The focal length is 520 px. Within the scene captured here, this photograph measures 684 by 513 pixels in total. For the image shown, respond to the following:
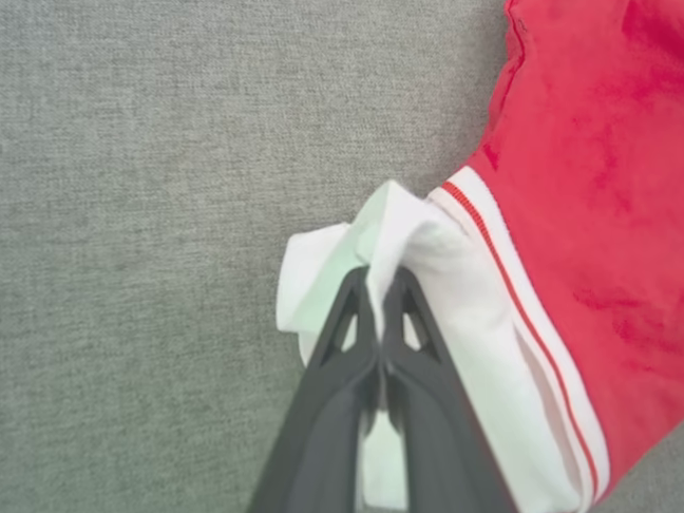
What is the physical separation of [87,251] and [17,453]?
53mm

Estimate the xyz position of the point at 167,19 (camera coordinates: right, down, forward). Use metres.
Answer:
(-0.061, -0.082, 0.171)

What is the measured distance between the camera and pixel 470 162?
179 millimetres

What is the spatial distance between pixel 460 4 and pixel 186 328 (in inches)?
6.37

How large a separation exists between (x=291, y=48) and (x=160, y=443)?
0.13 m

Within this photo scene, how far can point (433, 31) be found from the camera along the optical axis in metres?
0.19

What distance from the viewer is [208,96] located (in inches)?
6.59

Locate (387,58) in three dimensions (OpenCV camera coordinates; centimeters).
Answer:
(1.6, -7.4, 18.4)

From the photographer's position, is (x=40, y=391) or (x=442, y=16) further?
(x=442, y=16)

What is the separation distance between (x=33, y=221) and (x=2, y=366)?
39 mm

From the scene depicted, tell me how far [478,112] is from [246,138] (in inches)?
3.43

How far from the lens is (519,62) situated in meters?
0.19

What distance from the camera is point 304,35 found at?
0.18 meters

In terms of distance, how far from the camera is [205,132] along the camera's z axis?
164mm

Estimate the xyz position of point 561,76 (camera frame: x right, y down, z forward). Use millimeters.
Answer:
(90, -74, 199)

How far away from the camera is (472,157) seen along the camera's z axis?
181 mm

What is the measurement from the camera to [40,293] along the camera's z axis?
0.478ft

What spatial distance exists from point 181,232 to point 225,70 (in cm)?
5.8

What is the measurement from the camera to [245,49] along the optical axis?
174mm
